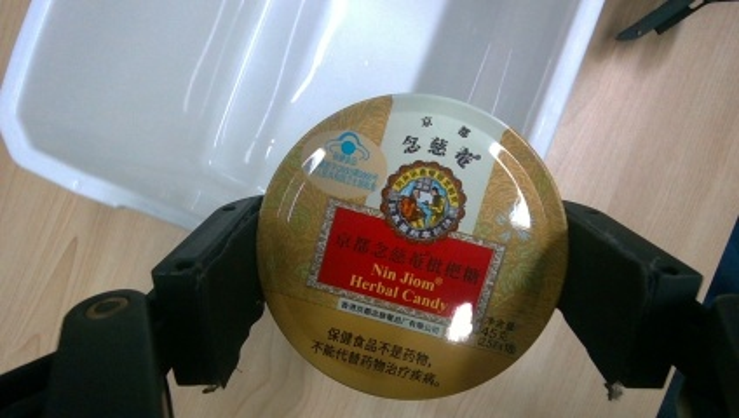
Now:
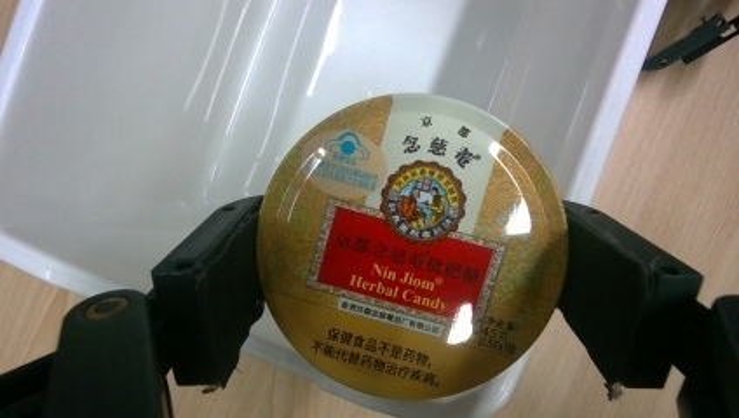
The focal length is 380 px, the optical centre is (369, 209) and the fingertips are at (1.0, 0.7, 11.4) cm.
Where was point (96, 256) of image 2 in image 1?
[118, 180]
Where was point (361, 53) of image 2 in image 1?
[354, 49]
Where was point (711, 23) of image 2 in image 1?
out of view
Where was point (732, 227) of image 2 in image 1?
[705, 189]
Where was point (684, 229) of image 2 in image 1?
[659, 192]
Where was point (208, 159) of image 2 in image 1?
[210, 131]
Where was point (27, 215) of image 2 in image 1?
[53, 138]
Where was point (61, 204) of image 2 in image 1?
[83, 137]
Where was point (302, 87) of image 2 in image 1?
[298, 78]
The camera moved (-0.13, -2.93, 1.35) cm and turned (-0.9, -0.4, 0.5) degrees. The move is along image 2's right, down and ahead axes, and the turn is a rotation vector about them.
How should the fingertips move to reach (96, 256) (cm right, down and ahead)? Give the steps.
Match in image 1: (118, 180)
Lens distortion: small
Corrected for the turn = (118, 180) rotated by (0.9, 0.4, -0.5) degrees = (121, 176)
Shift in y = 176 - 256 = -80 px
Pixels from centre = 176 - 209 = -33 px
Depth = (focal length * move down - pixels from centre * move ahead) / shift = (380 * (-2.93) - (-33) * 1.35) / (-80) = (-1113.4 - (-44.55)) / (-80) = -1068.85 / (-80) = 13.4 cm
Right of the camera = (x - centre x) * depth / focal length = (96 - 369) * 13.4 / 380 = -9.6 cm
Down from the camera = (y - centre y) * depth / focal length = (256 - 209) * 13.4 / 380 = 1.7 cm
From the fingertips = (right, down, depth) - fingertips = (-9.6, 1.7, 13.4) - (1.0, 0.7, 11.4) = (-10.6, 1.0, 2.0) cm
Is that point where the fingertips would close? no
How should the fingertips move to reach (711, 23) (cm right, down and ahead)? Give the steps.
Match in image 1: out of view, so can't triangulate
Depth by eye: about 20.3 cm
Right of the camera = (x - centre x) * depth / focal length = (711 - 369) * 20.3 / 380 = 18.3 cm
Down from the camera = (y - centre y) * depth / focal length = (23 - 209) * 20.3 / 380 = -9.9 cm
From the fingertips = (right, down, depth) - fingertips = (18.3, -9.9, 20.3) - (1.0, 0.7, 11.4) = (17.3, -10.6, 8.9) cm
Is that point where the fingertips would close? no
